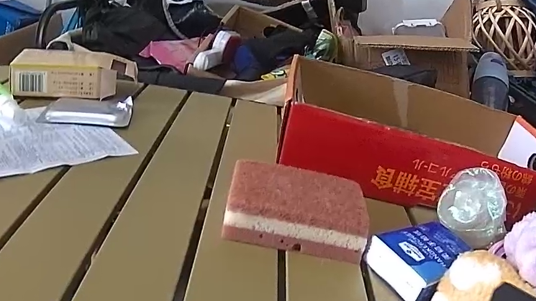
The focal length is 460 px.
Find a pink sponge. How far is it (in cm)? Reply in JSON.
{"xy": [294, 212], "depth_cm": 30.6}
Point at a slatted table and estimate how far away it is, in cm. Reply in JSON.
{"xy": [11, 252], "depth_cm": 27.0}
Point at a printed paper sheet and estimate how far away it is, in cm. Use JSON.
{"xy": [23, 153], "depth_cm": 38.3}
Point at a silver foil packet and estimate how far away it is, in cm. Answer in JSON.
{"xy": [89, 114], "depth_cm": 46.3}
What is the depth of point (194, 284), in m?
0.28
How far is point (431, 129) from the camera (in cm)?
58.7
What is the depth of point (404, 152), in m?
0.38
